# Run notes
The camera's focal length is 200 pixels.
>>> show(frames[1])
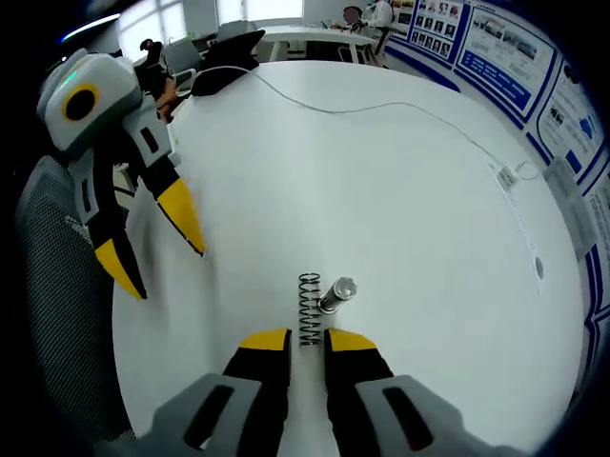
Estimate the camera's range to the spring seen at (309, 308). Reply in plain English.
It's about 14.0 centimeters away.
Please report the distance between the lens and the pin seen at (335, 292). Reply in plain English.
I'd say 9.0 centimeters.
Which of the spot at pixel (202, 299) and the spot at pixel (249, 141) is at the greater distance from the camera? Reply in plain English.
Probably the spot at pixel (249, 141).
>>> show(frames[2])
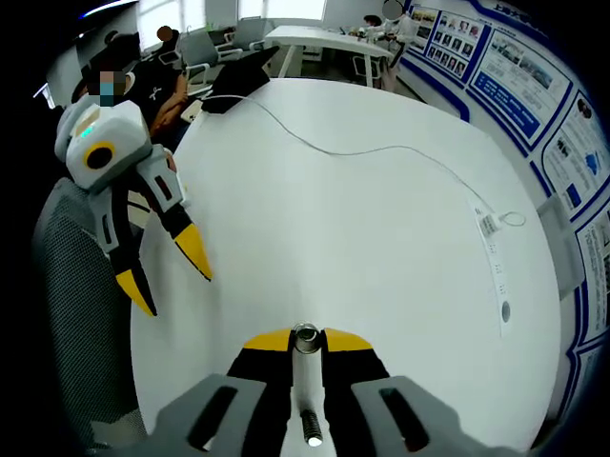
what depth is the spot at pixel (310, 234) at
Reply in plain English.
Its depth is about 24.2 centimeters.
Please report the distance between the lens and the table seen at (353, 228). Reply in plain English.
It's roughly 25.2 centimeters from the lens.
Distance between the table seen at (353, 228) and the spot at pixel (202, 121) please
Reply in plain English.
Straight line: 37.9 centimeters.
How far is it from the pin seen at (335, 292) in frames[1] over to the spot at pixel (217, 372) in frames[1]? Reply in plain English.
About 11.3 centimeters.
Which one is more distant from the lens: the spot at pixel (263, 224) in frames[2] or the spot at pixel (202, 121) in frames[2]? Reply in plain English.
The spot at pixel (202, 121) in frames[2] is more distant.
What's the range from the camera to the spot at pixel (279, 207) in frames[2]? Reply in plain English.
25.6 centimeters, roughly.
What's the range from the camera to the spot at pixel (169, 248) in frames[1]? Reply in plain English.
15.6 centimeters or so.
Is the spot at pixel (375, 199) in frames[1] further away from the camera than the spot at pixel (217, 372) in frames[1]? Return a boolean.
true
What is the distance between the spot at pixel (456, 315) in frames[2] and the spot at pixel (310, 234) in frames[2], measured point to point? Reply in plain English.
They're about 23.6 centimeters apart.
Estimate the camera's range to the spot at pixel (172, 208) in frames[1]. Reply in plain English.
Roughly 10.1 centimeters from the viewpoint.
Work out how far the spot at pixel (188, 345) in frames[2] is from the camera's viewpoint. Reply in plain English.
It's about 16.7 centimeters away.
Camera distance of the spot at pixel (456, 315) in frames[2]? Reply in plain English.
It's roughly 21.0 centimeters from the lens.
